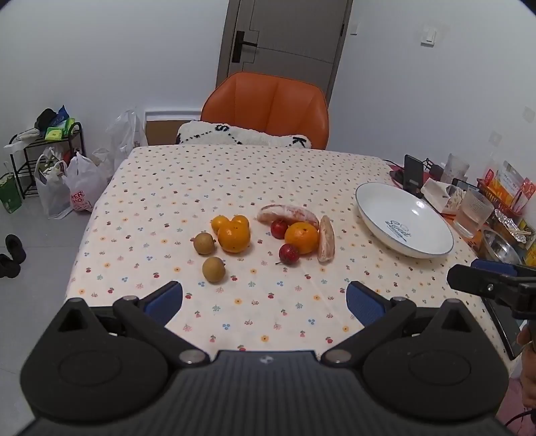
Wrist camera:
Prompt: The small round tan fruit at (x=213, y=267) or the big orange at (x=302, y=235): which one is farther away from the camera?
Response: the big orange

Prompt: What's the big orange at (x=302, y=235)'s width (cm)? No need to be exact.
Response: ~4 cm

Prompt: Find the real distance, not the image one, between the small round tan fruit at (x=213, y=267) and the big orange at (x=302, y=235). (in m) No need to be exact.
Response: ~0.12 m

